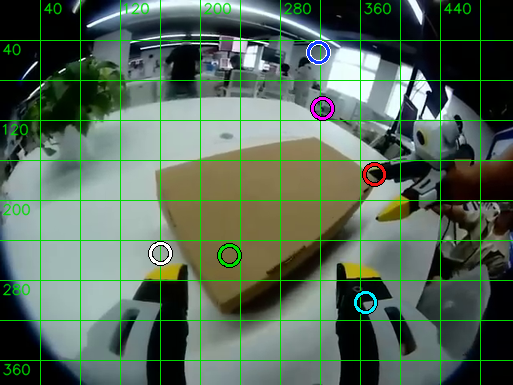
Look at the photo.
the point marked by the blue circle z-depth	421.9 centimetres
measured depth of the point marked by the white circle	18.4 centimetres
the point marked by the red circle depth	26.1 centimetres
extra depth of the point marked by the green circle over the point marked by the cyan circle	5.3 centimetres
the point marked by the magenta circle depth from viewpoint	416.4 centimetres
